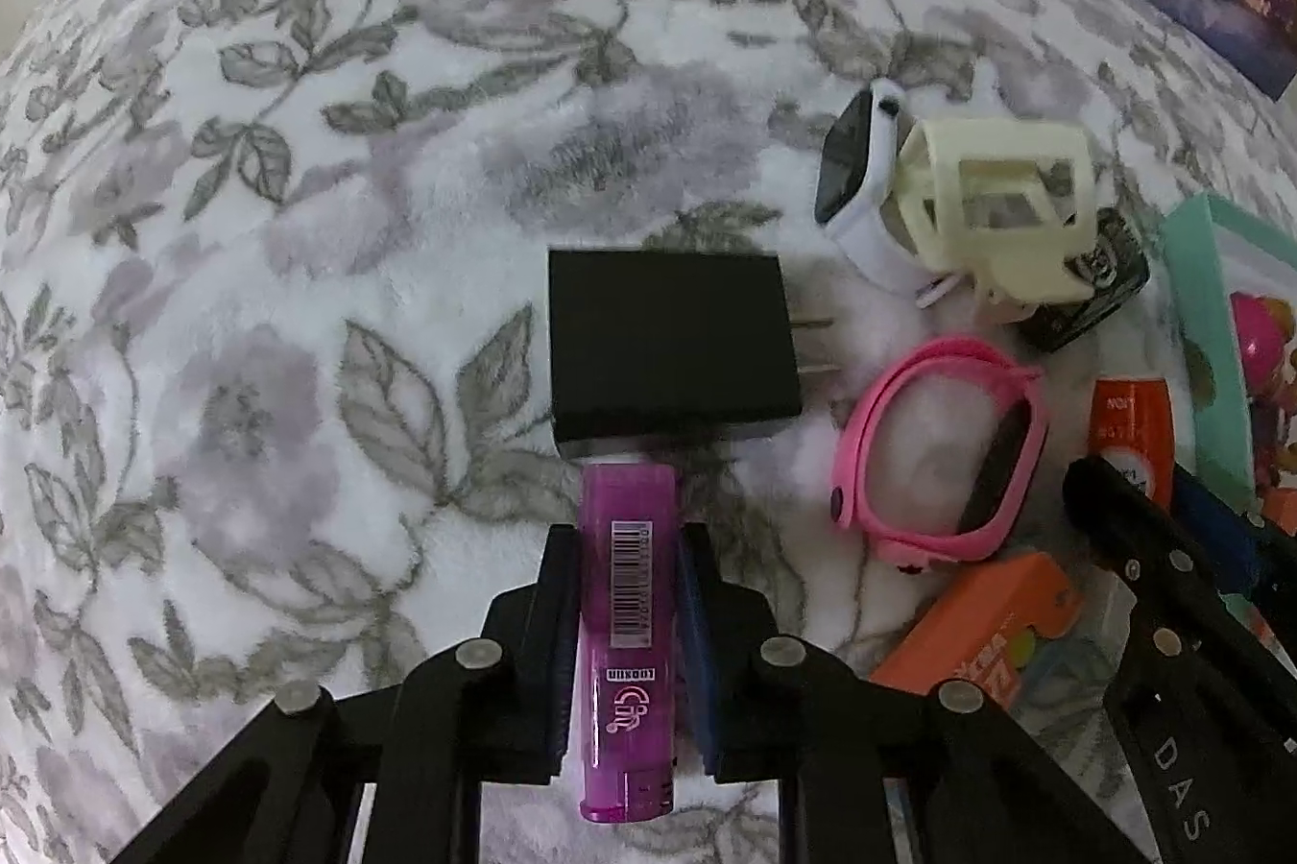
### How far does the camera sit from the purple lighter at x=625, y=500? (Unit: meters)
0.12

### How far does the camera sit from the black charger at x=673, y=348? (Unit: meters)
0.12

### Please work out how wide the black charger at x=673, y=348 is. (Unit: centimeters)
5

